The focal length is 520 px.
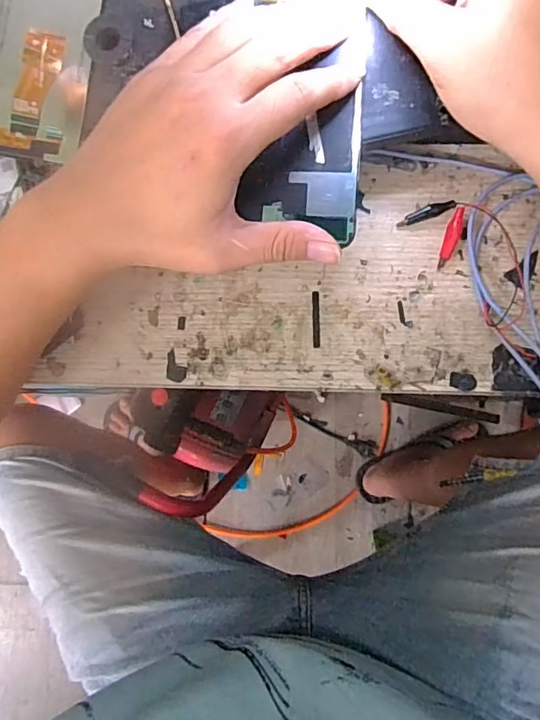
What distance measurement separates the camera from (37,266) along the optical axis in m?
0.278

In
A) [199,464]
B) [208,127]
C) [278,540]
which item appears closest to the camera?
[208,127]

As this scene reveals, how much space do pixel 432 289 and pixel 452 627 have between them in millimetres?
371

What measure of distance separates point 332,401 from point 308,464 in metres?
0.140

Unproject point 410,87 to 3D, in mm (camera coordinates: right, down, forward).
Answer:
(82, -158, 300)

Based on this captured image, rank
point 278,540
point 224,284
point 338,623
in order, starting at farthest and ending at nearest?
point 278,540 > point 338,623 > point 224,284

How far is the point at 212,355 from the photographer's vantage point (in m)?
0.340

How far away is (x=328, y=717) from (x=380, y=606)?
0.885 feet

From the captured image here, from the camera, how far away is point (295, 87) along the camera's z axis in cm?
26.5

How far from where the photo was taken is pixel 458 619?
0.517 meters

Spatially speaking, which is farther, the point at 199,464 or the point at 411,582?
the point at 199,464

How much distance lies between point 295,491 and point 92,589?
0.578 metres

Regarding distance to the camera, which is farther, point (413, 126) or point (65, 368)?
point (65, 368)

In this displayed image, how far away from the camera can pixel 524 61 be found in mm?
238

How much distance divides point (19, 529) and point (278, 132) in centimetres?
50.4

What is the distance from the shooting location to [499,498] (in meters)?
0.565

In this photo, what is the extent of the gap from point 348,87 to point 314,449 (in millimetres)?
851

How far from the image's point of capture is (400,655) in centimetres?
51.7

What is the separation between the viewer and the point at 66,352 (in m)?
0.349

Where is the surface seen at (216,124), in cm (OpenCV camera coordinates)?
(-2.7, -11.7, 25.7)

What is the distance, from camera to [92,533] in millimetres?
557

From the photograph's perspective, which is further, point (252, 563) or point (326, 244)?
point (252, 563)

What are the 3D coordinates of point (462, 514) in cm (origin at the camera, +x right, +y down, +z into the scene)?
(21.5, 17.2, 57.7)
